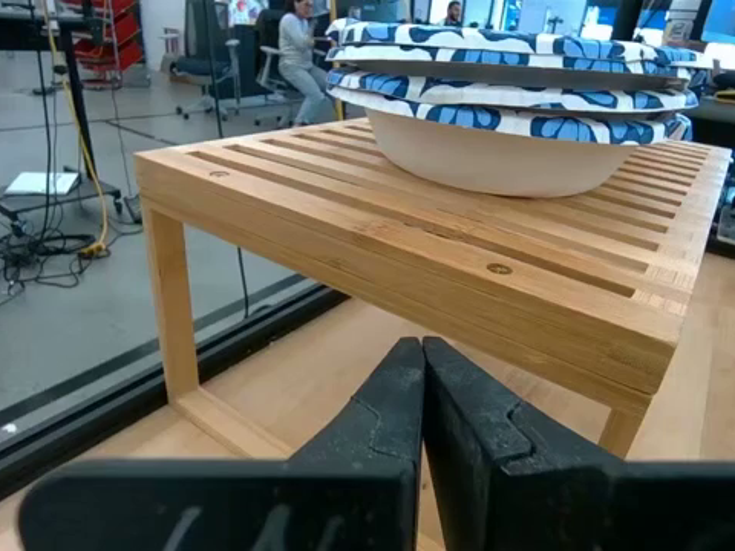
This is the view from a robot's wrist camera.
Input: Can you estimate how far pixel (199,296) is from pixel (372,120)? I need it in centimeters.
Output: 193.6 centimeters
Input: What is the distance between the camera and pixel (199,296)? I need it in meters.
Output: 2.041 meters
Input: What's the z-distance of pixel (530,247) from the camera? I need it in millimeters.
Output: 188 millimeters
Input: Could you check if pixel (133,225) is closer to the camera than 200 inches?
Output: Yes
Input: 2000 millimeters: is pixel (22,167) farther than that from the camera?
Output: Yes
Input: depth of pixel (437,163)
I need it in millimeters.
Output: 229 millimeters
